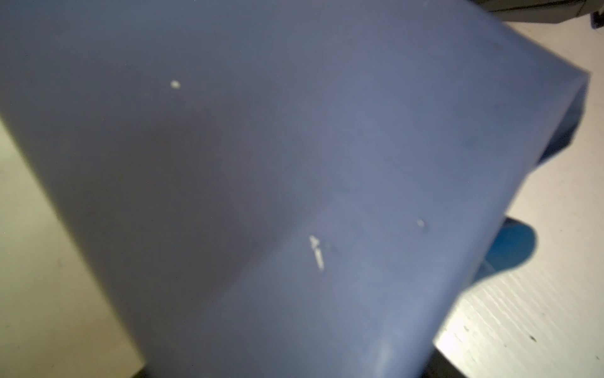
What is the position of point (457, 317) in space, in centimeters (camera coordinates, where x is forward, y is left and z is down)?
(11.1, -8.2, 6.4)

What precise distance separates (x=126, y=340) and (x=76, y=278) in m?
0.04

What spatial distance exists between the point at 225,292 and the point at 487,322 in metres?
0.14

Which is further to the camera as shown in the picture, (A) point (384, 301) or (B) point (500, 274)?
(B) point (500, 274)

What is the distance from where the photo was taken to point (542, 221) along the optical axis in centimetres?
13.4

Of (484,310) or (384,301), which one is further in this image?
(484,310)

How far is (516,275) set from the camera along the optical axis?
0.12 meters

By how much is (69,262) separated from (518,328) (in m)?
0.23

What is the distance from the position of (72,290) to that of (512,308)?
0.745 feet

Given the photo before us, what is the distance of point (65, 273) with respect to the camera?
0.10 m

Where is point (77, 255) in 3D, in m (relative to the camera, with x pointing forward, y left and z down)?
(0.107, 0.115, 0.032)

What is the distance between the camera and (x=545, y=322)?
11.3 cm

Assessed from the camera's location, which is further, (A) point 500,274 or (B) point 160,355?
(A) point 500,274

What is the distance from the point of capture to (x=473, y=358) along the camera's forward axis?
4.12 inches

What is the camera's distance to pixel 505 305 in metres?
0.12

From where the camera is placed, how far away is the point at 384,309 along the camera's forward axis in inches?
2.13

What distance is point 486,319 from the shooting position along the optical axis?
11.2 centimetres

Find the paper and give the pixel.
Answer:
(294, 164)
